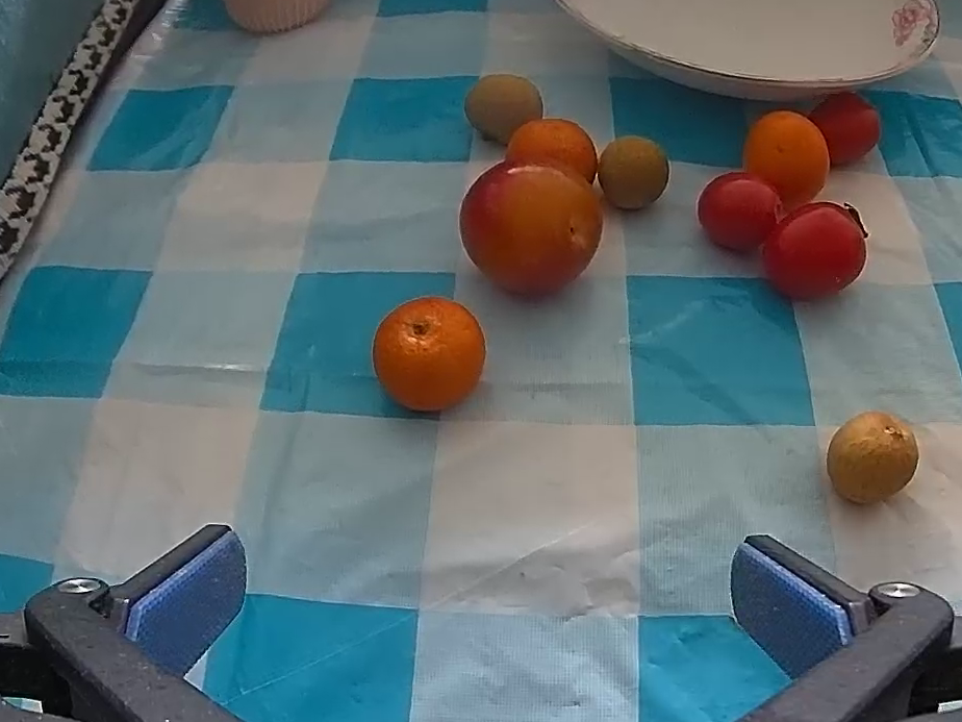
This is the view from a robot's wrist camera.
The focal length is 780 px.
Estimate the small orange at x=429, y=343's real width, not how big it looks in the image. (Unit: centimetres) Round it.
3
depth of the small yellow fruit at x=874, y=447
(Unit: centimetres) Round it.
19
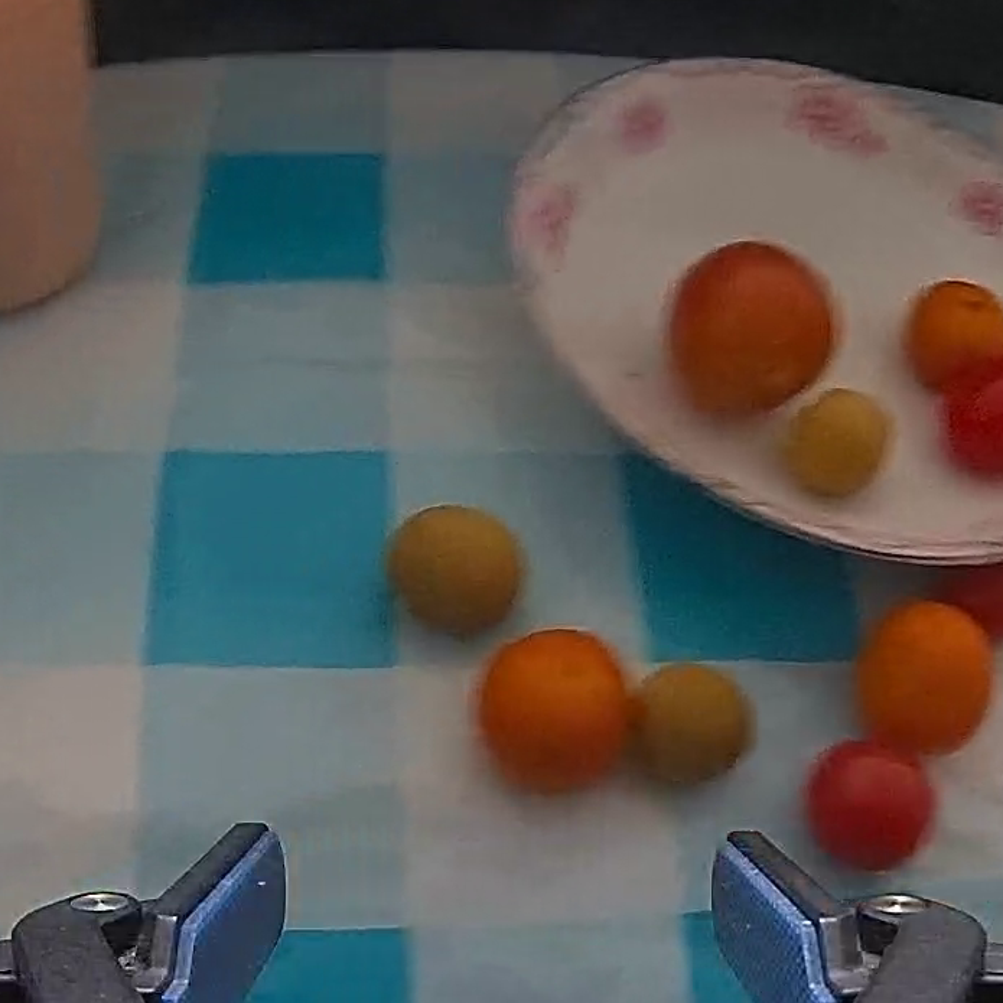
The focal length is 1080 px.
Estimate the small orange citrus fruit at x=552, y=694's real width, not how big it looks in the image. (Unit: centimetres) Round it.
3
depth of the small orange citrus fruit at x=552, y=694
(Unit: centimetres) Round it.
21
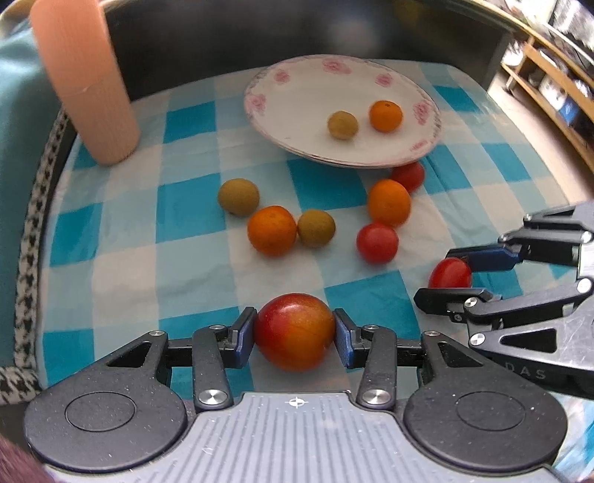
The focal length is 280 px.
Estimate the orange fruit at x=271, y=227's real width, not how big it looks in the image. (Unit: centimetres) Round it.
3
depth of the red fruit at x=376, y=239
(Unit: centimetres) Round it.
17
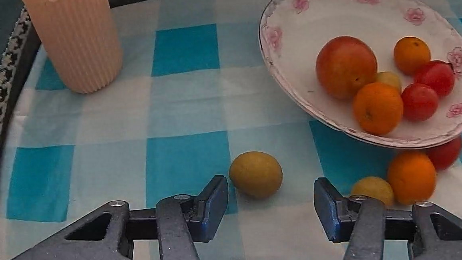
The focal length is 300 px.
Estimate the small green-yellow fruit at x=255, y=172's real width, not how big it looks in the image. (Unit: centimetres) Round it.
3
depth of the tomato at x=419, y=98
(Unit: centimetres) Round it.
19
